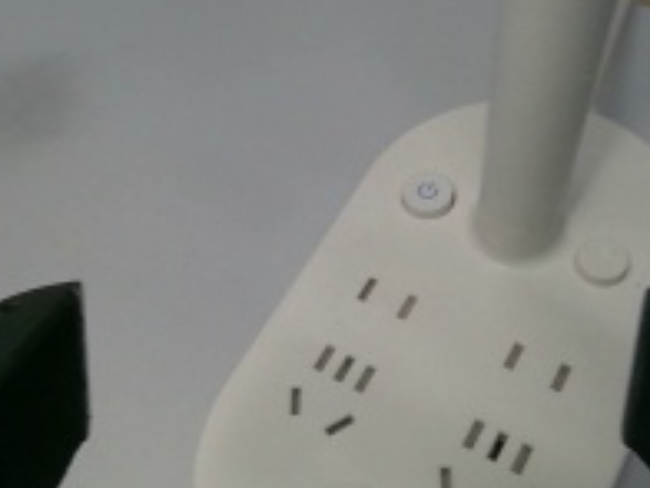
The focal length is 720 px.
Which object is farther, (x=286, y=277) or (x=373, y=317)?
(x=286, y=277)

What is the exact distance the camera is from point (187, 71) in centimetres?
30.9

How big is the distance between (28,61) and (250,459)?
0.759 feet

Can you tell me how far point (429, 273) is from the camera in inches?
8.19

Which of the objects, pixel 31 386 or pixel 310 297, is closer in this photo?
pixel 31 386

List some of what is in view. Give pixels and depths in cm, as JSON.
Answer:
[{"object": "power button", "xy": [429, 190], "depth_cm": 22.1}]

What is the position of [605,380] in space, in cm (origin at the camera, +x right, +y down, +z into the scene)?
(7.1, 3.5, 18.6)

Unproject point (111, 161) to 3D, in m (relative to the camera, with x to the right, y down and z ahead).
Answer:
(-0.087, -0.034, 0.288)

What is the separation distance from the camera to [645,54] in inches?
10.98

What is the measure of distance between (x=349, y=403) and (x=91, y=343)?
104 mm

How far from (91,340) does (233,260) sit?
57 millimetres

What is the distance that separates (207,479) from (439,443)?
0.061 meters

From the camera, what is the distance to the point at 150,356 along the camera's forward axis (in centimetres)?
24.0

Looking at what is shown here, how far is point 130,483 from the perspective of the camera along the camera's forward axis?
0.714ft

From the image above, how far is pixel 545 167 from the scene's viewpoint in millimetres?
171

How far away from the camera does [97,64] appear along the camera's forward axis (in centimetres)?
31.9

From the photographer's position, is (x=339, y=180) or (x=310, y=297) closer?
(x=310, y=297)

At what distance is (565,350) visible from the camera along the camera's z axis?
191mm
